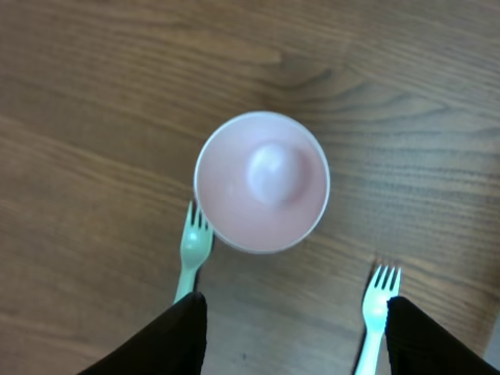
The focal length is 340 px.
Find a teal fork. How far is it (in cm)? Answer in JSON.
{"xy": [197, 234], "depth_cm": 27.4}
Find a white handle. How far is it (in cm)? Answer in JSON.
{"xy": [375, 339], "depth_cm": 27.0}
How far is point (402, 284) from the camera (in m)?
0.27
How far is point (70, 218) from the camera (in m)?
0.29
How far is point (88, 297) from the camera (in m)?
0.29
